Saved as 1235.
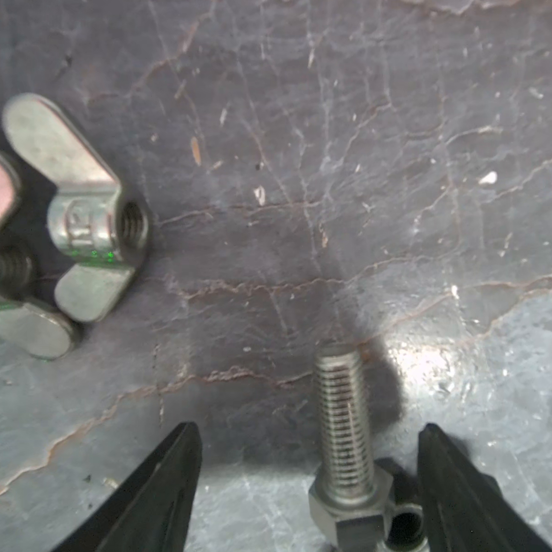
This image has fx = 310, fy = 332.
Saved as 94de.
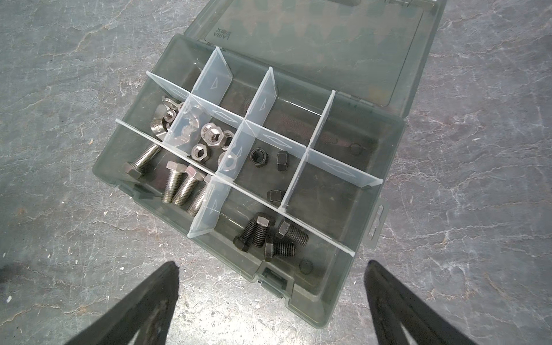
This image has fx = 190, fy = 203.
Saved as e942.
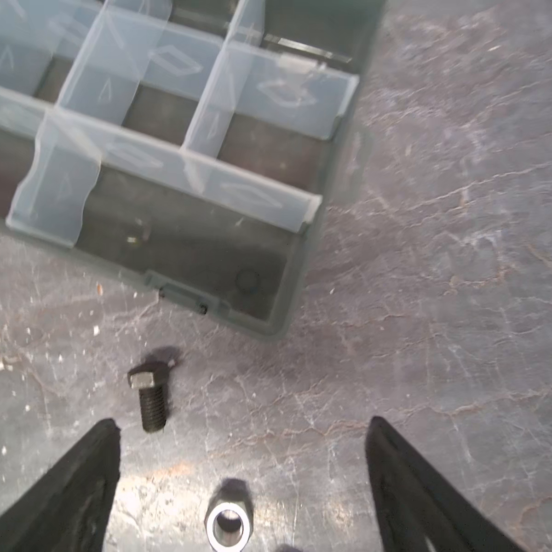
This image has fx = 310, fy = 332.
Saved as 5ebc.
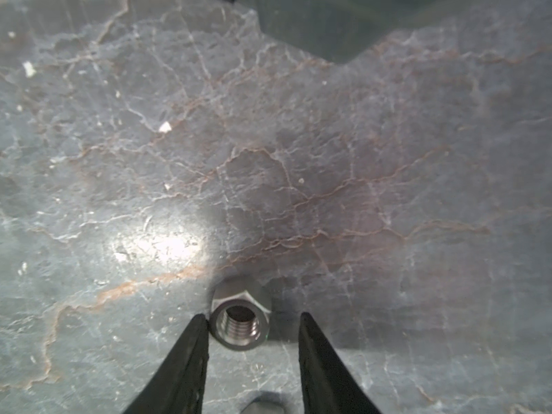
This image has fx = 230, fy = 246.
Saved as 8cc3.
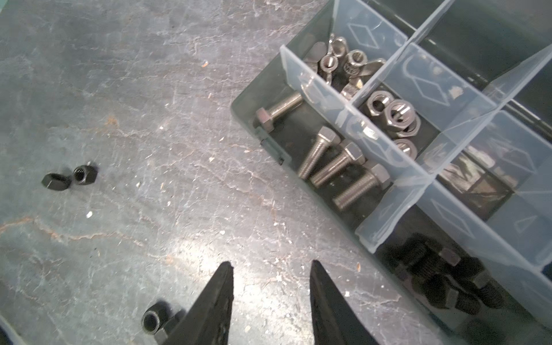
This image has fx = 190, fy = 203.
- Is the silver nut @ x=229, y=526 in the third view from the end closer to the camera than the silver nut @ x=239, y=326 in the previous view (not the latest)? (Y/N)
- N.
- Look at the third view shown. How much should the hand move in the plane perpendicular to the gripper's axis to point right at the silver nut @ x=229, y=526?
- Left 0.006 metres, down 0.111 metres.
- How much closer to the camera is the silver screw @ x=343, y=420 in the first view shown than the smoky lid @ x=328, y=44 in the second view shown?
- 0.182 metres.
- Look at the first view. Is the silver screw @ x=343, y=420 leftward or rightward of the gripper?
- Right.
